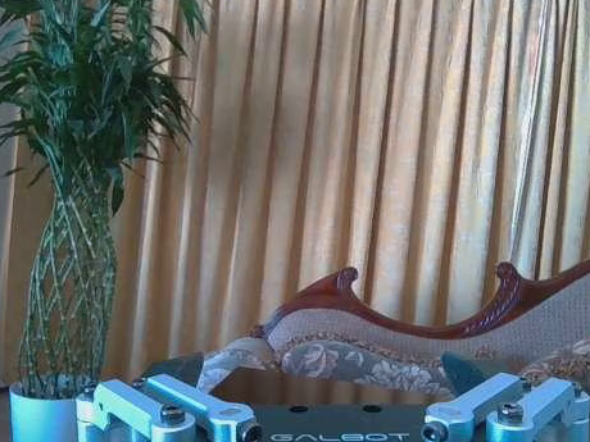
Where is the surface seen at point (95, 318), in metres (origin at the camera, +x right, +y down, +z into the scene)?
(-0.767, 0.376, 1.926)

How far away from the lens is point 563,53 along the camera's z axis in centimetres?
231.5

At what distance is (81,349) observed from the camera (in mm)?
1918

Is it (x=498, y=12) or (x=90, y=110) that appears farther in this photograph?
(x=498, y=12)

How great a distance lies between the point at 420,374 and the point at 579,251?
1.194 m

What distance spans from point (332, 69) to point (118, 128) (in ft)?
3.597

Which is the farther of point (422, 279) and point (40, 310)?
point (422, 279)

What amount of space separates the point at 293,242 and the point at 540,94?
1326 mm

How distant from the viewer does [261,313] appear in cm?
249.2

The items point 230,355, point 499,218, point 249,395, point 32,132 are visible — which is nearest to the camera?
point 249,395

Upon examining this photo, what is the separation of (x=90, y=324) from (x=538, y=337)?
64.45 inches

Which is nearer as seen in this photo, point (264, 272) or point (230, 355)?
point (230, 355)

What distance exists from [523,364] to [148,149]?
1.930m

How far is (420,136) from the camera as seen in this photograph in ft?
7.794

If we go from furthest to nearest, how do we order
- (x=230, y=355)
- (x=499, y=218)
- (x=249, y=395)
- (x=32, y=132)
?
1. (x=499, y=218)
2. (x=32, y=132)
3. (x=230, y=355)
4. (x=249, y=395)

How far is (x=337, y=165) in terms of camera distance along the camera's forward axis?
2431 millimetres

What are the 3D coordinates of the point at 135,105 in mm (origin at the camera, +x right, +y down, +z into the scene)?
(-567, -409, 1816)

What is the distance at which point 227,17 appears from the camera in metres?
2.537

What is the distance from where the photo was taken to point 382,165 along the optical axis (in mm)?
2410

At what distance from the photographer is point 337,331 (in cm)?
171.1

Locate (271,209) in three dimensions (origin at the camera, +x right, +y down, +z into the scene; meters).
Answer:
(-0.116, -0.054, 2.488)

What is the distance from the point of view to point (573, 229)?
229.3 centimetres

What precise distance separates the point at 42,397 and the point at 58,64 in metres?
1.197
